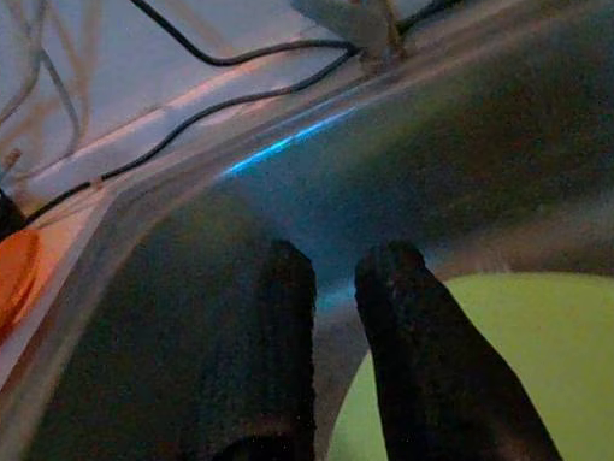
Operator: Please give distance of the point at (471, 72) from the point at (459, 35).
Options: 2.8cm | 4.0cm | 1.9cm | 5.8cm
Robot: 4.0cm
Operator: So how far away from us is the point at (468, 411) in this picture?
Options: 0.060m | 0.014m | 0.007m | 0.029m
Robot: 0.060m
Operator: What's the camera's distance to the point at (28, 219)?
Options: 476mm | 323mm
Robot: 476mm
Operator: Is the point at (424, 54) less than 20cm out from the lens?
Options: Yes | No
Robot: No
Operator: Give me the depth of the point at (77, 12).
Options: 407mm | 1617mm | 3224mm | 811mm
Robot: 407mm
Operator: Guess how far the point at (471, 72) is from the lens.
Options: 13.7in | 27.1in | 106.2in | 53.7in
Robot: 13.7in
